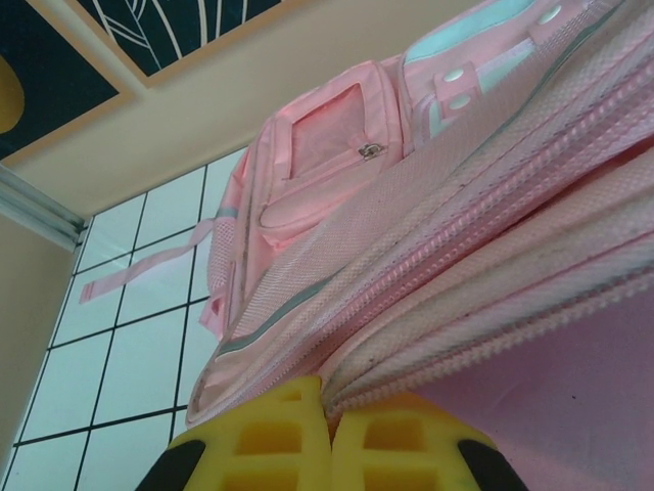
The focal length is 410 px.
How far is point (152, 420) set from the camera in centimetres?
34.4

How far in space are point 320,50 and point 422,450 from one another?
445 mm

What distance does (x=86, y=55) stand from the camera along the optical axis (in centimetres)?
42.5

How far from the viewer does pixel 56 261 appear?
58.0 cm

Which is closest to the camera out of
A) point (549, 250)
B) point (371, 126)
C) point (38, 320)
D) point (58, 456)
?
point (549, 250)

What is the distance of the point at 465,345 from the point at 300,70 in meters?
0.442

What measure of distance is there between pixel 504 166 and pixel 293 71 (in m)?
0.425

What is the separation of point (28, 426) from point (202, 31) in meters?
0.443

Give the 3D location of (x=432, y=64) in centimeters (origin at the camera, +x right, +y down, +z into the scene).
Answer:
(8.1, -13.7, 30.1)

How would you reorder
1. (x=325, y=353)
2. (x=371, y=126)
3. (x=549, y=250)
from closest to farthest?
(x=549, y=250), (x=325, y=353), (x=371, y=126)

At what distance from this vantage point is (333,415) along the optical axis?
0.237ft

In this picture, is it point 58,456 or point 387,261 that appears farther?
point 58,456

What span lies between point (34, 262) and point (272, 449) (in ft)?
2.037

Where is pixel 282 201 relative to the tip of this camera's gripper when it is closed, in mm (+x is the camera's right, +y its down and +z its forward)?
(-33, -69, 211)

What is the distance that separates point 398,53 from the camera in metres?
0.441

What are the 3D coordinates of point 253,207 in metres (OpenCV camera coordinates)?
(-0.056, -0.032, 0.317)

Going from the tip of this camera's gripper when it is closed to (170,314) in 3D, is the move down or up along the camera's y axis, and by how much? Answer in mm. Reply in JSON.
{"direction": "down", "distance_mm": 32}

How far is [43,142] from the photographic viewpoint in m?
0.505

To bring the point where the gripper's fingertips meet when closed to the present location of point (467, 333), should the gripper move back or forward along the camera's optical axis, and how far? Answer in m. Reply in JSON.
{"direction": "back", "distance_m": 0.025}

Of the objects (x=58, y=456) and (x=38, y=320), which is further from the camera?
(x=38, y=320)

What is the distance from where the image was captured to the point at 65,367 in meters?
0.430

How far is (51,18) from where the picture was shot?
0.395 metres

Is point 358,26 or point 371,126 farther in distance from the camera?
point 358,26

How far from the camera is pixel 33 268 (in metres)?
0.548

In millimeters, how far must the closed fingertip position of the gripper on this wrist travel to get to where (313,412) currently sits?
22

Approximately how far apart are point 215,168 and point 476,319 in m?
0.474

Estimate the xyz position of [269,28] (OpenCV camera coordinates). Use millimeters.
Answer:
(-58, -227, 415)
